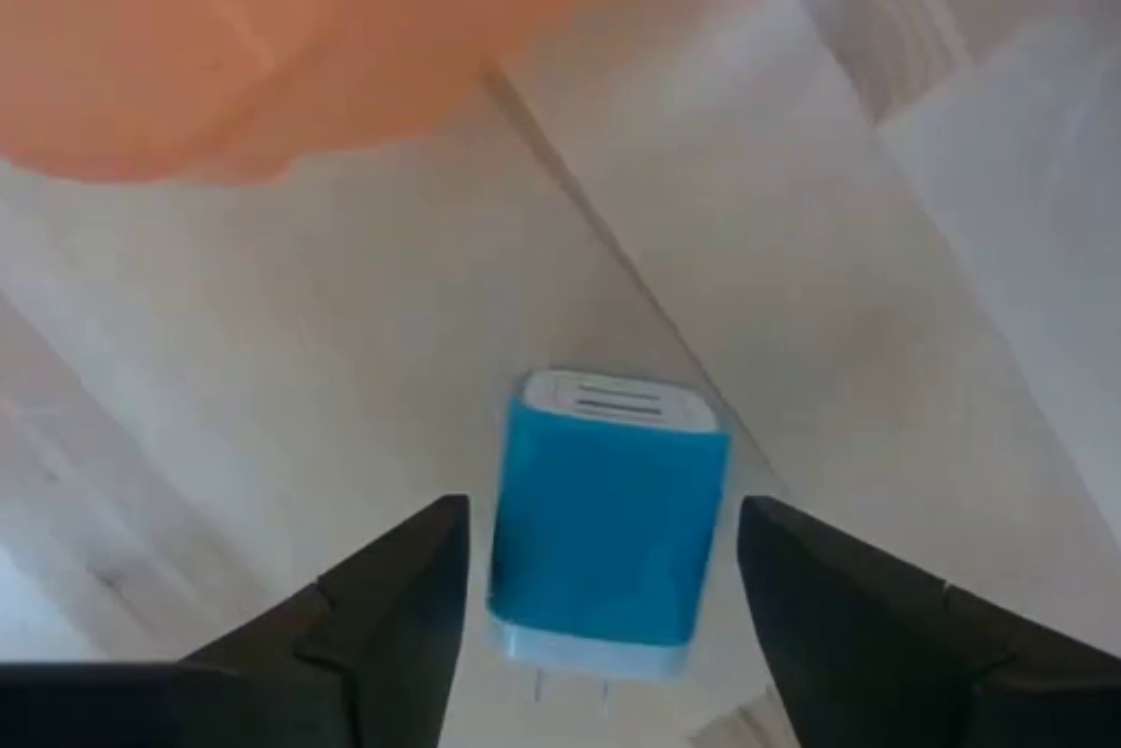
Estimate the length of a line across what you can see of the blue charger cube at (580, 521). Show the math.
Real size: about 3.0 cm
Edges: (497, 512), (713, 536)
Size in the image = sqrt((713 - 497)^2 + (536 - 512)^2) = 217 px
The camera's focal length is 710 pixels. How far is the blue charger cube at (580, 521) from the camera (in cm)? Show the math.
Depth = focal length * real size / size in the image = 710 * 3.0 / 217 = 9.8 cm
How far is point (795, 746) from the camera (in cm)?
14.3
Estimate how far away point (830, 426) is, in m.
0.126
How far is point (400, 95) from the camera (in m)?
0.118
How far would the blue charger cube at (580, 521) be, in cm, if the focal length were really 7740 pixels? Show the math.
Depth = focal length * real size / size in the image = 7740 * 3.0 / 217 = 107.0 cm
